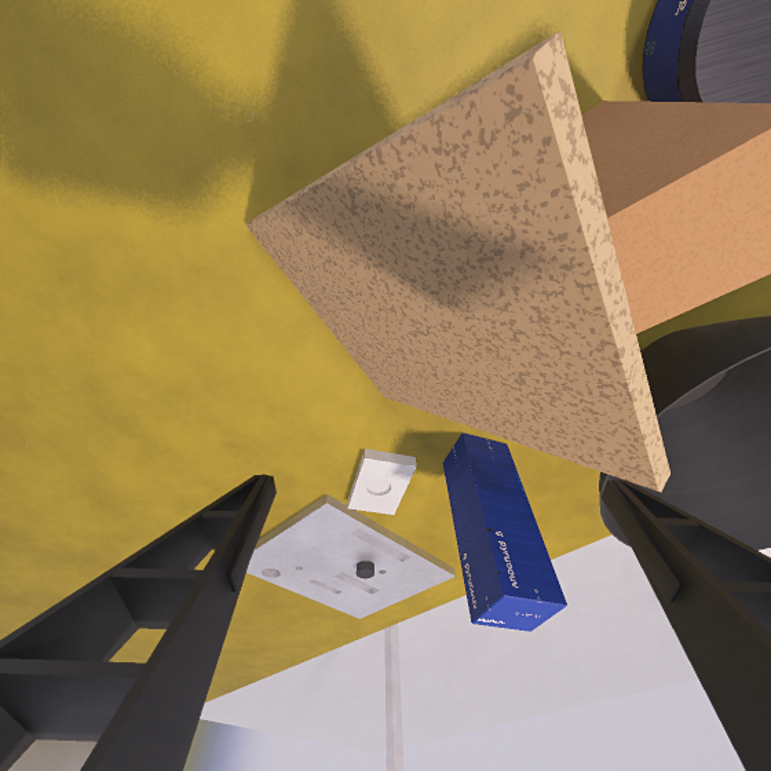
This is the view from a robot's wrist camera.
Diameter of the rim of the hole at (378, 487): 23 millimetres
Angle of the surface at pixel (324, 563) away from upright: 90°
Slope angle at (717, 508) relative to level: 60°
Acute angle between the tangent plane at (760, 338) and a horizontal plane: 65°
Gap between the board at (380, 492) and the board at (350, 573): 9 millimetres
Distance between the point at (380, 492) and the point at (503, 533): 135 millimetres
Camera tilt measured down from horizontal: 53°
